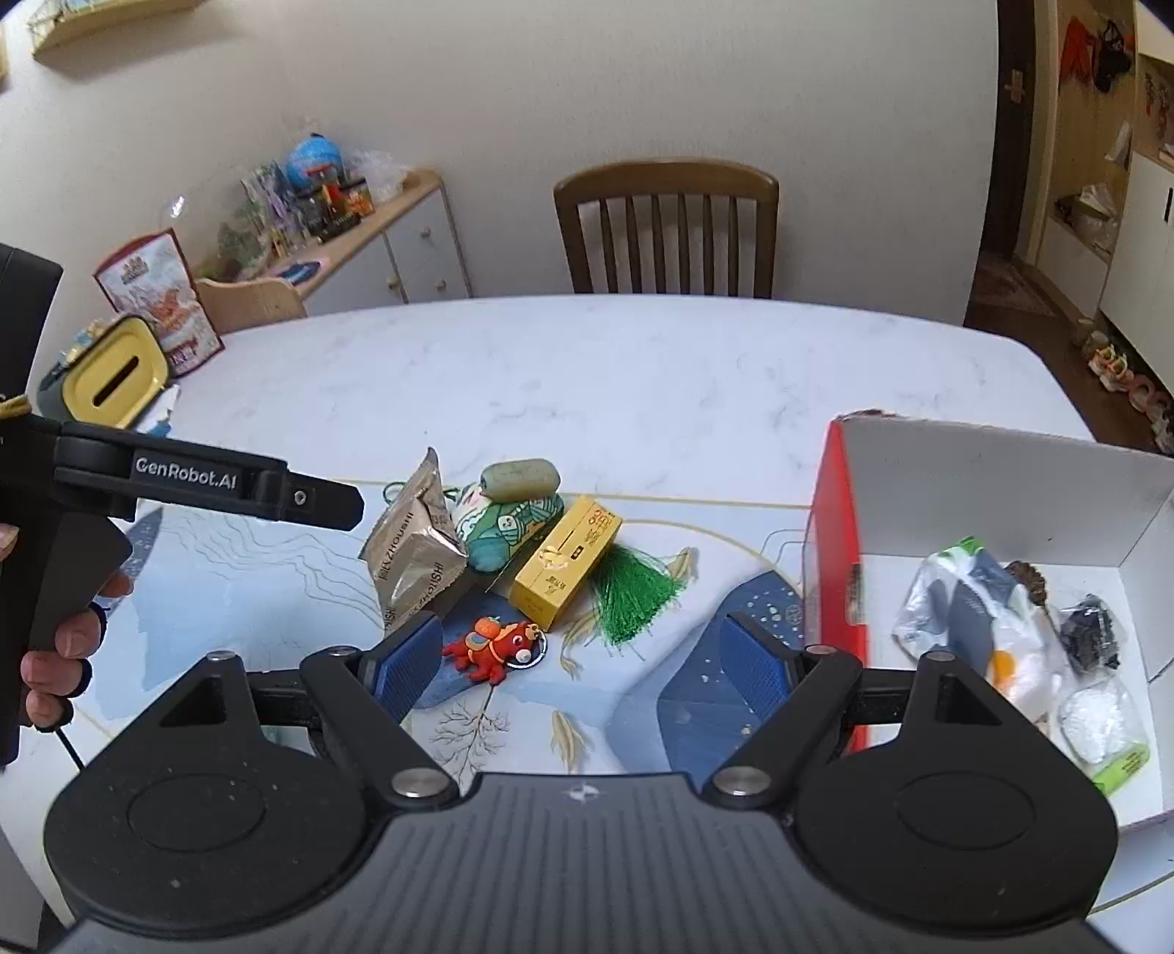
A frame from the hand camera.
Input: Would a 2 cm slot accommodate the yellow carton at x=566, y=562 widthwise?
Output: No
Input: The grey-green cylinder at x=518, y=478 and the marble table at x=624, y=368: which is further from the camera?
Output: I'd go with the marble table.
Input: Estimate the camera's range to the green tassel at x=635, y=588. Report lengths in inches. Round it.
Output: It's 13 in away.
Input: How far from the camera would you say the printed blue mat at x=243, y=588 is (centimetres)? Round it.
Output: 37 cm, roughly.
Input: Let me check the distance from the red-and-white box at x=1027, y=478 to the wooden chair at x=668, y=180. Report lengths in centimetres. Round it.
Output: That's roughly 93 cm.
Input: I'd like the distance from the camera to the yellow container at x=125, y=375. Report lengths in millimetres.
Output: Somewhere near 556 mm.
